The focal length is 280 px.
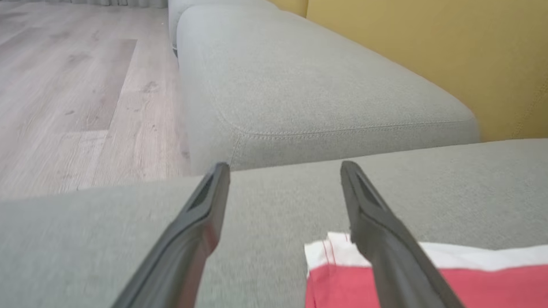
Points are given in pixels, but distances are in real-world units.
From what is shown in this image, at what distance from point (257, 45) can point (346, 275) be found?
61.6cm

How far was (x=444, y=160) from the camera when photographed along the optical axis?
32.8cm

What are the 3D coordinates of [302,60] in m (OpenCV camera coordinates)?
(0.061, -0.200, 0.599)

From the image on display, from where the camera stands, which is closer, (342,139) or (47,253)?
(47,253)

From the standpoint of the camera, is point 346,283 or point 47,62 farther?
point 47,62

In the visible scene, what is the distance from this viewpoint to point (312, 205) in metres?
0.235

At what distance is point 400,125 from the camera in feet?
1.574

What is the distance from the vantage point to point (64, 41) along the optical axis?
1.695 meters

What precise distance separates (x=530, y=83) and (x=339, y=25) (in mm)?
742

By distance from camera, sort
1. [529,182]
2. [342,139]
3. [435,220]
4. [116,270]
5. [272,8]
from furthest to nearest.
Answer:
[272,8], [342,139], [529,182], [435,220], [116,270]

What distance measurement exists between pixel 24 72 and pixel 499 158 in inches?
68.74

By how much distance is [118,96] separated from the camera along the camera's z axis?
3.865 ft

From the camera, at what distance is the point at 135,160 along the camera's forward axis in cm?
84.9

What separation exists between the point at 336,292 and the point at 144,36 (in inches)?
87.44

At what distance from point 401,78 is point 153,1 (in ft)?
10.239

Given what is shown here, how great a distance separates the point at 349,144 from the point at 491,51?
16.79 inches

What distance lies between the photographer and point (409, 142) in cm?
48.4

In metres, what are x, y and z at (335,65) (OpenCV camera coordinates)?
(0.133, -0.190, 0.594)

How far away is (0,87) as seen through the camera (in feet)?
3.711

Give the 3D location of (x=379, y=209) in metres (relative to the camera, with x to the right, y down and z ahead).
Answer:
(0.031, 0.016, 0.082)

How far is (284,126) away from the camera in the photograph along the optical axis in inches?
16.64

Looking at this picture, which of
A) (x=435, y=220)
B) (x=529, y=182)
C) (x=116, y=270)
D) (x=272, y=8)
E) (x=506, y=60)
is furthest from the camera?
(x=272, y=8)
